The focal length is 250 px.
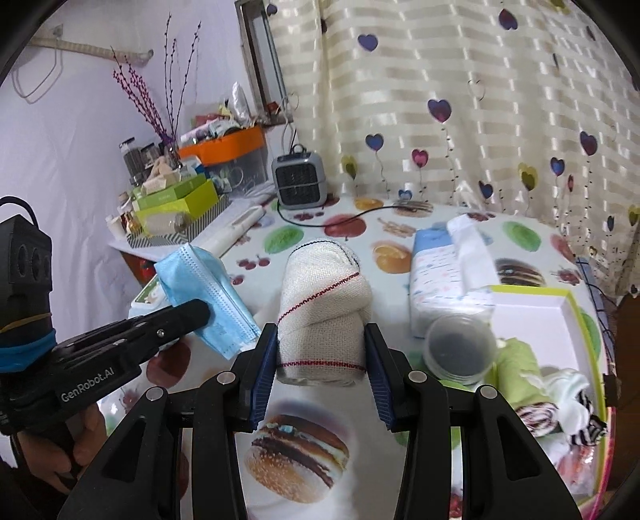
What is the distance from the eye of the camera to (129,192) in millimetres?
796

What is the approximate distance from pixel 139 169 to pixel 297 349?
1.152 metres

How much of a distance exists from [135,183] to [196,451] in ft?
3.633

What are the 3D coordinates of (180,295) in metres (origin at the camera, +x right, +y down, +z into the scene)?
(-0.089, 0.017, 0.141)

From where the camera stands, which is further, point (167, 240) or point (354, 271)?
point (167, 240)

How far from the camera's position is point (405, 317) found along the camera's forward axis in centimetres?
28.3

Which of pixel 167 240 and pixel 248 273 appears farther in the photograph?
pixel 167 240

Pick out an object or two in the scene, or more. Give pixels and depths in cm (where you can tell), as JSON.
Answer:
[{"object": "blue-and-white tissue pack", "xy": [443, 271], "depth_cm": 23.5}, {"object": "clear round plastic container", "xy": [459, 352]}, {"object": "lime-green-edged white tray", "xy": [568, 304]}]

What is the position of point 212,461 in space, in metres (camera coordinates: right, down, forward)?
(-0.026, 0.047, 0.042)

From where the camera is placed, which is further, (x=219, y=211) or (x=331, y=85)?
(x=219, y=211)

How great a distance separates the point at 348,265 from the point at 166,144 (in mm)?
1043

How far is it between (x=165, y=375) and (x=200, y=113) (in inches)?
30.85

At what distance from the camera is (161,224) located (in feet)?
1.786

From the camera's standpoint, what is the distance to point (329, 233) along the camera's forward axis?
466 mm

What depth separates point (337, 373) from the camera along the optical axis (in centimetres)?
9.5

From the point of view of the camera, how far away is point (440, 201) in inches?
23.19

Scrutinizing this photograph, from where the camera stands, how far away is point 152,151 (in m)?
0.874

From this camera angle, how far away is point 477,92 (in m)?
0.359
